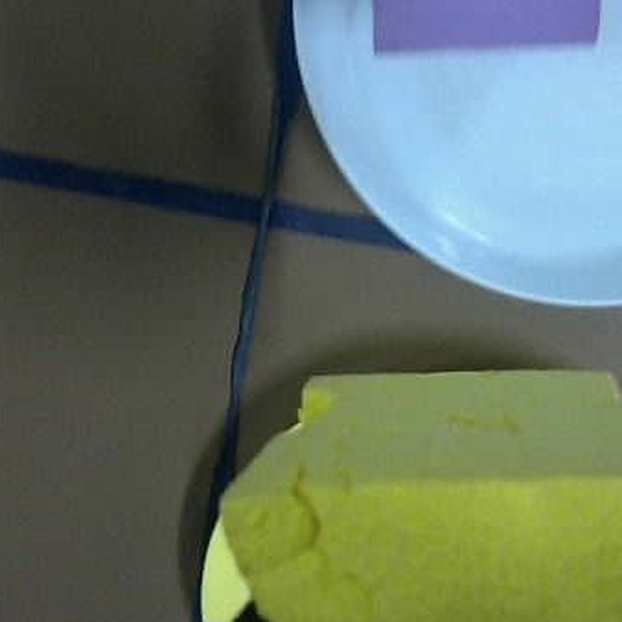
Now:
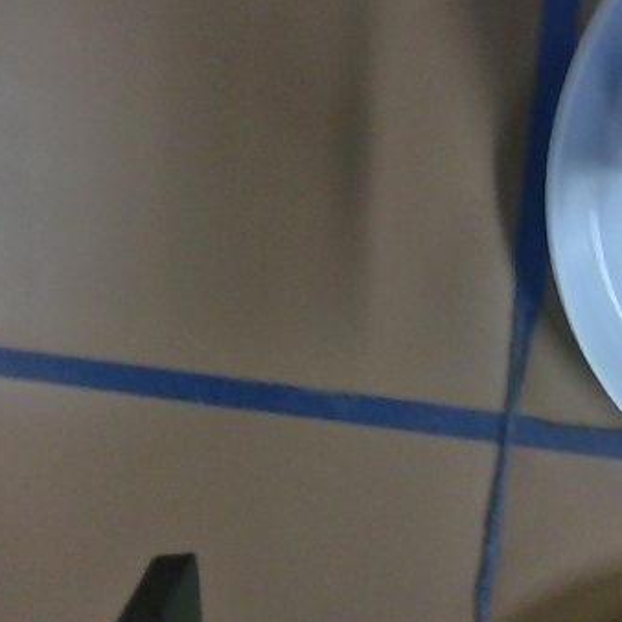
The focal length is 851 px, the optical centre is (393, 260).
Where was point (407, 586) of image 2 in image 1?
[173, 356]
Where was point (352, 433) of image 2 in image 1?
[127, 210]
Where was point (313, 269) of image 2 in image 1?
[95, 53]
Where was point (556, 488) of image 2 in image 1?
[306, 270]
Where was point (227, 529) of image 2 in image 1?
[11, 296]
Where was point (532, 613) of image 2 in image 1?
[282, 386]
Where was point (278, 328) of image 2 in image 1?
[62, 106]
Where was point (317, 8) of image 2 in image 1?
out of view
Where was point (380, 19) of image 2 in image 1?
out of view
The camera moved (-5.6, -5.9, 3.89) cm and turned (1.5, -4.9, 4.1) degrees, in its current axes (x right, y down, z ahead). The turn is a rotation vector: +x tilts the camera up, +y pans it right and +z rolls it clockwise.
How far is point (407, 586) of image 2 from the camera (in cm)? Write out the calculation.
Same point in image 1: (173, 356)
Lens distortion: small
With the camera's turn undone = (173, 356) rotated by (-1.5, 4.9, -4.1) degrees = (257, 389)
Disparity in y = 389 - 586 = -197 px
Pixels from centre = 389 - 260 = 129 px
Depth = (focal length × move down - pixels from centre × move ahead) / disparity = (851 × (-5.9) - 129 × 3.89) / (-197) = (-5020.9 - 501.81) / (-197) = -5522.71 / (-197) = 28.0 cm
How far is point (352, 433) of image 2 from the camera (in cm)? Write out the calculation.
Same point in image 1: (127, 210)
Lens distortion: small
With the camera's turn undone = (127, 210) rotated by (-1.5, 4.9, -4.1) degrees = (203, 249)
Disparity in y = 249 - 433 = -184 px
Pixels from centre = 249 - 260 = -11 px
Depth = (focal length × move down - pixels from centre × move ahead) / disparity = (851 × (-5.9) - (-11) × 3.89) / (-184) = (-5020.9 - (-42.79)) / (-184) = -4978.11 / (-184) = 27.1 cm
